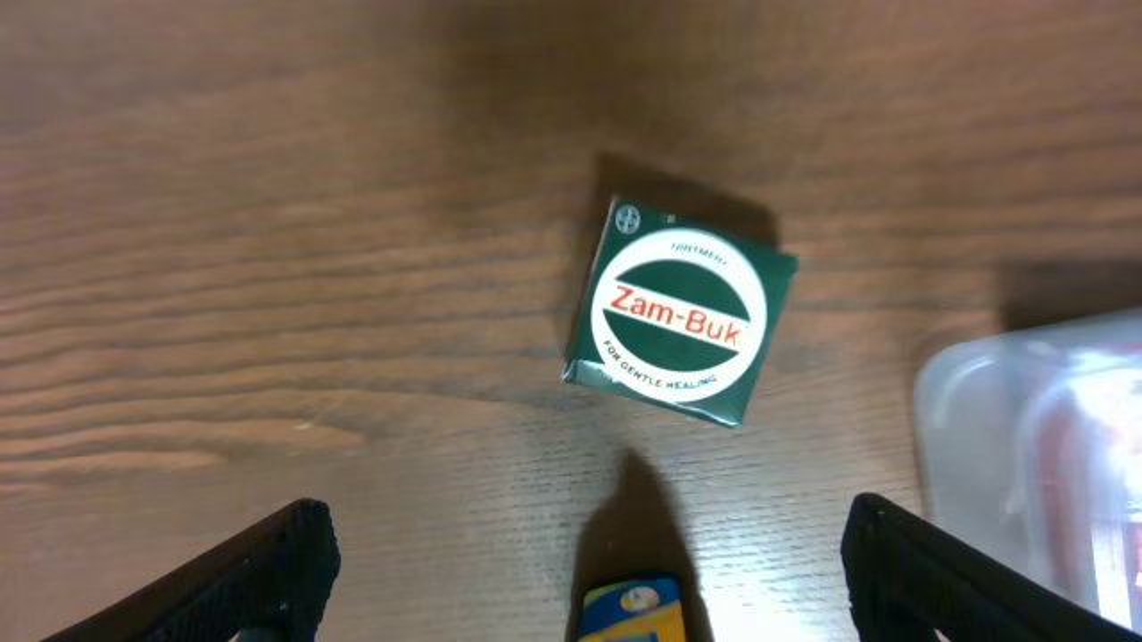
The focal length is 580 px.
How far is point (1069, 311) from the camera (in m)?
0.205
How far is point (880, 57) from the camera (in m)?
0.202
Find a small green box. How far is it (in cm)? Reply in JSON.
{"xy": [687, 286], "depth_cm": 18.8}
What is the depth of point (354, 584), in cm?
23.9
